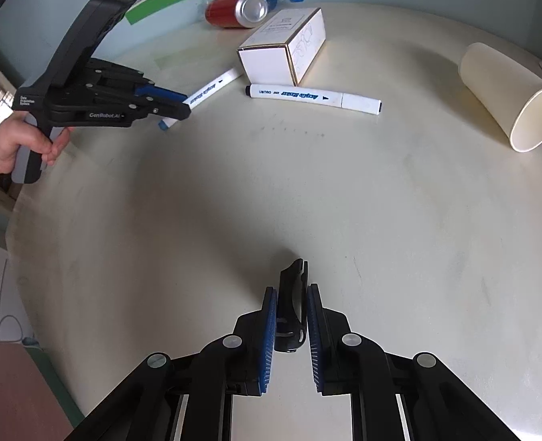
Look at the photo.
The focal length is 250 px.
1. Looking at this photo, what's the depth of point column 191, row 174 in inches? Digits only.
7.6
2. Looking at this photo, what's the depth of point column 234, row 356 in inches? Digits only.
2.6
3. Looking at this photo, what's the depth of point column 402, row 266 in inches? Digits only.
4.7
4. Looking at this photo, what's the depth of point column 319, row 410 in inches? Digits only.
3.9
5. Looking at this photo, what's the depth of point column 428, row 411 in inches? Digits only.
1.4
